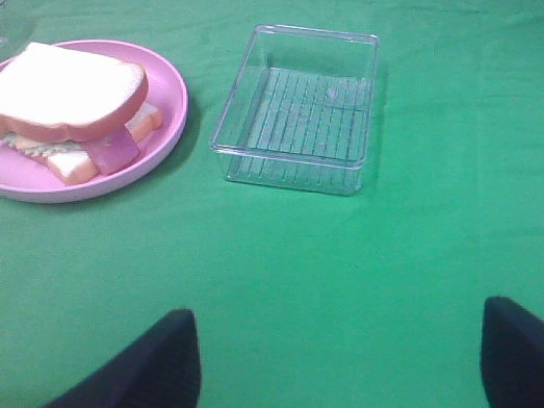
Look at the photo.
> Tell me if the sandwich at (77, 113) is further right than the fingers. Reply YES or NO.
NO
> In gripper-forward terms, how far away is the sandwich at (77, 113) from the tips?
13.2 in
